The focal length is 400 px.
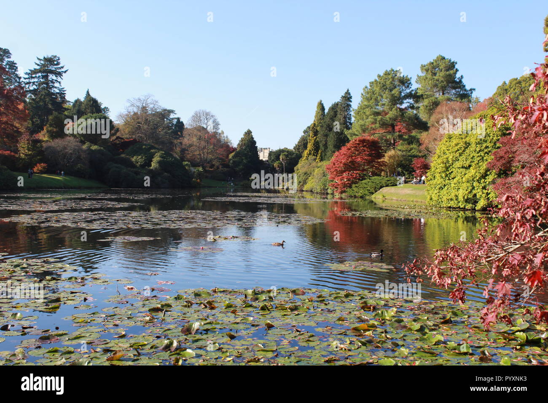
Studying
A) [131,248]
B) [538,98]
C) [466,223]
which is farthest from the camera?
[466,223]

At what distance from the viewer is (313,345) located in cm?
521

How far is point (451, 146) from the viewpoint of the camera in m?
32.0

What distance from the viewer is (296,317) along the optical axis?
6.41 m

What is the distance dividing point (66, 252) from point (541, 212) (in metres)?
12.0

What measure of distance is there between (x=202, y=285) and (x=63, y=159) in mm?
47994

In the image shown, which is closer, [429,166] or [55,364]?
[55,364]

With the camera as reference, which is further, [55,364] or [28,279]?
[28,279]

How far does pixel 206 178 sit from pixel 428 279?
233 ft

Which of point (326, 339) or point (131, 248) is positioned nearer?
point (326, 339)

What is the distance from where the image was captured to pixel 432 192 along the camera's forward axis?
33.7 meters

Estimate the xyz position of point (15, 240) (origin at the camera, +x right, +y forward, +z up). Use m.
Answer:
(-8.68, 13.54, -1.31)

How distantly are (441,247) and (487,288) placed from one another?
951 centimetres

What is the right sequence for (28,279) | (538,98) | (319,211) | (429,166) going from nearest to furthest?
(538,98) < (28,279) < (319,211) < (429,166)

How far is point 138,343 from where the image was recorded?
5020 millimetres

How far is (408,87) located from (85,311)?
197 ft

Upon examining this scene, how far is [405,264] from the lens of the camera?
37.7 ft

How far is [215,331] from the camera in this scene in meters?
5.64

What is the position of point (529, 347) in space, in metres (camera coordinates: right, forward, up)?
(3.33, 5.25, -1.90)

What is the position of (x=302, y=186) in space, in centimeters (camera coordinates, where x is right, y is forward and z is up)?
(506, 7056, 255)

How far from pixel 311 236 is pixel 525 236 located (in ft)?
40.3

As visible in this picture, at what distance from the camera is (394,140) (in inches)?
2317

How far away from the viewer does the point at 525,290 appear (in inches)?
325
